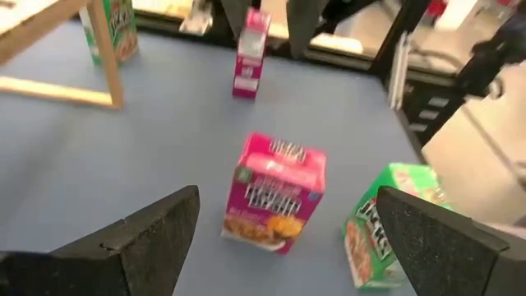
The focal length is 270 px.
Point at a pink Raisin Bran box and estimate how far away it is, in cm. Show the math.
Pixel: (278, 183)
Edges: (232, 181), (315, 207)
Span in pixels = √((315 − 232)² + (207 − 181)²) = 87 px
Actual span ≈ 7.1 cm
Depth = focal length × actual span ÷ span in pixels = 270 × 7.1 ÷ 87 = 22.0 cm
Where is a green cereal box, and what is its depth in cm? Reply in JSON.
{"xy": [376, 271], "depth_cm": 24.3}
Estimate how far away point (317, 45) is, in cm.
62.1
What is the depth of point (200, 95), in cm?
44.3
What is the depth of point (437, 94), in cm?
63.4
